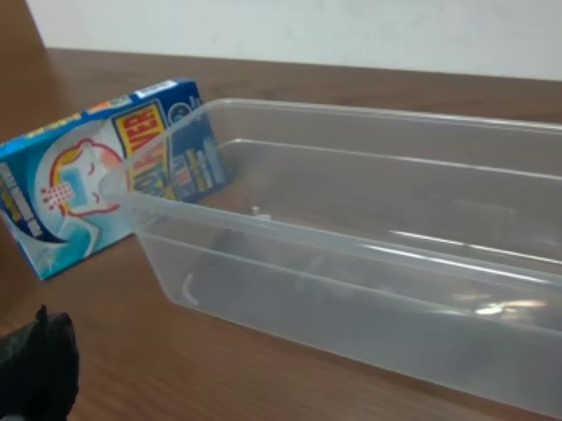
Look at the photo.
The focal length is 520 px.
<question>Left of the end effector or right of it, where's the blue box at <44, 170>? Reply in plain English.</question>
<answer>To reach the blue box at <44, 170>, the hand has to go left.</answer>
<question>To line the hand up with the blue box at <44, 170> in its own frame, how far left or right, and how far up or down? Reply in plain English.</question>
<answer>Aligning the claw with the blue box at <44, 170> in the gripper frame takes 21.2 cm left and 8.5 cm down.</answer>
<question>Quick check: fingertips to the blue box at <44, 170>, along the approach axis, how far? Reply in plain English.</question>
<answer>The remaining forward travel before the fingers are even with the blue box at <44, 170> is 26.7 cm.</answer>
